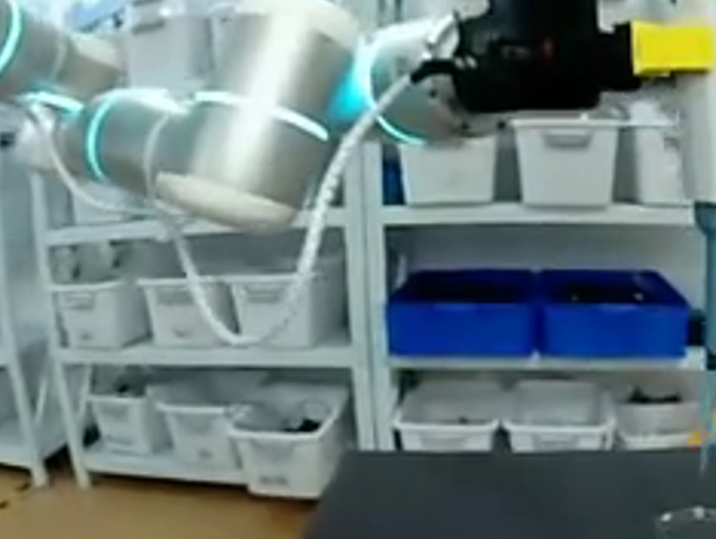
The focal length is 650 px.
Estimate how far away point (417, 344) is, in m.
1.819
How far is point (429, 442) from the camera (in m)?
1.867
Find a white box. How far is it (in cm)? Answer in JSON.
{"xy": [564, 148], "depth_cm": 159.3}
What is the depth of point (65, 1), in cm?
215.9
